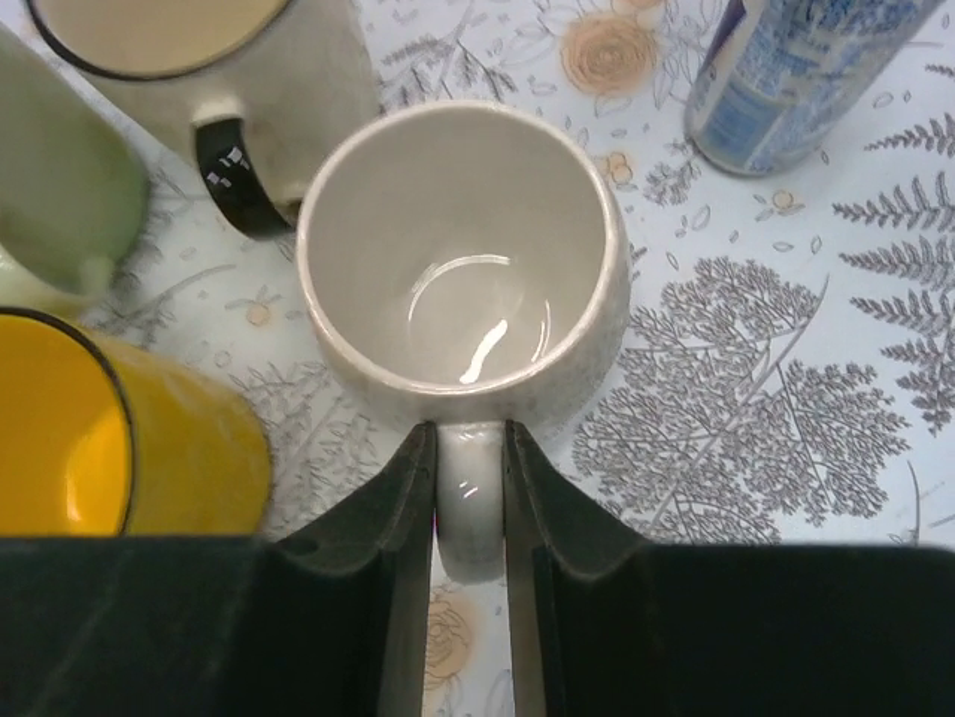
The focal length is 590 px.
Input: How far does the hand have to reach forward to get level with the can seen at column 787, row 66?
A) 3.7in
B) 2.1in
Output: A) 3.7in
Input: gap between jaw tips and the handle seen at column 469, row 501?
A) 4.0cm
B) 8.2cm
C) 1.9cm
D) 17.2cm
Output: C) 1.9cm
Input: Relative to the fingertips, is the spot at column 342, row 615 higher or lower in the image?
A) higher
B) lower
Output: B) lower
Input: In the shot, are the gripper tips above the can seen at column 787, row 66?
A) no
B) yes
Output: A) no
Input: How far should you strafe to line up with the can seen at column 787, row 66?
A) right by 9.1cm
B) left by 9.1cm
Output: A) right by 9.1cm
